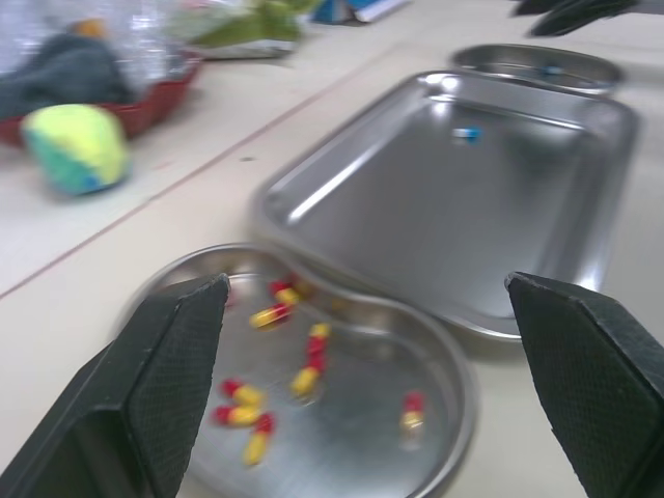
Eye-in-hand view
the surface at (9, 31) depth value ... 15 inches
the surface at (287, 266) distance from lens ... 9 inches
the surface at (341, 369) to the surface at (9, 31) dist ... 17 inches
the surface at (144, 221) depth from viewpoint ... 11 inches
